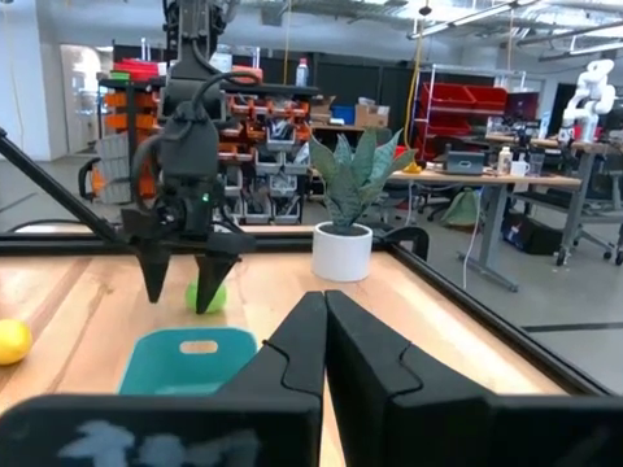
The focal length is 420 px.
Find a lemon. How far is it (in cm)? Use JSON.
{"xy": [7, 335], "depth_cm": 39.7}
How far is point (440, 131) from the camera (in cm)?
377.5
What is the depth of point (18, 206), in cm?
327.9
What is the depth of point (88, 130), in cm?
453.5
